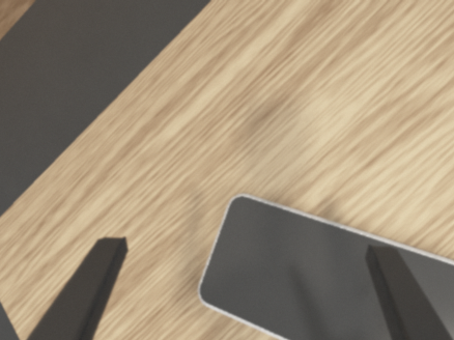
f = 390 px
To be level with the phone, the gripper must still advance 6.7 cm.
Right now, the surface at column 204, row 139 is 16.5 cm from the gripper tips.
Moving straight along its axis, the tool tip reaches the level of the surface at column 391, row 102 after 14.1 cm.
